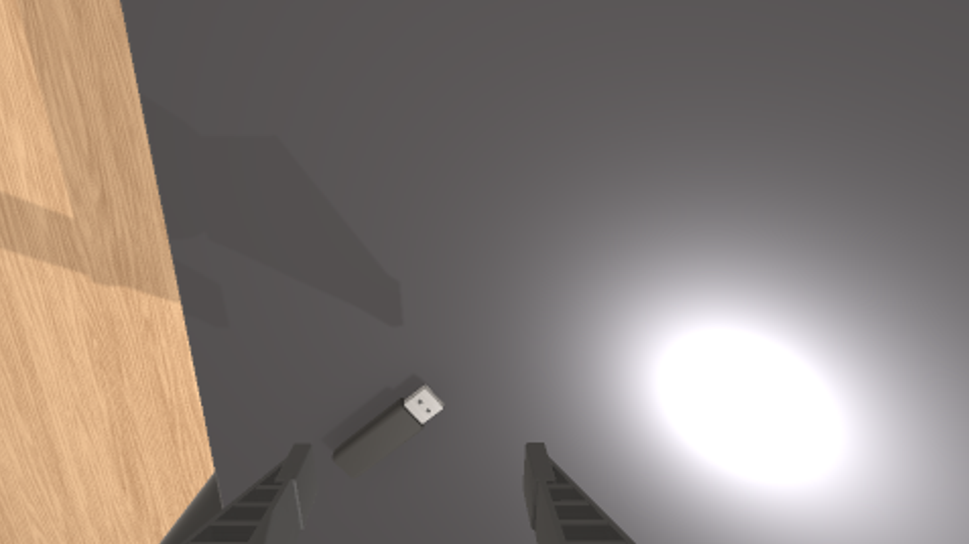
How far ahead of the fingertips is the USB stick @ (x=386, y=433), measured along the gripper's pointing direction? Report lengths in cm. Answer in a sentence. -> The forward distance from the fingertips along the gripper's axis to the USB stick @ (x=386, y=433) is 5.1 cm.
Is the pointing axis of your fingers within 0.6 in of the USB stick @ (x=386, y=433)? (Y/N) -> N
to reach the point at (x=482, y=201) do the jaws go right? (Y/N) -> Y
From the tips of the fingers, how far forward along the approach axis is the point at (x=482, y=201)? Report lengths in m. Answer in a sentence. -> The point at (x=482, y=201) lies ahead of the gripper tips, along the gripper axis, by 0.065 m.
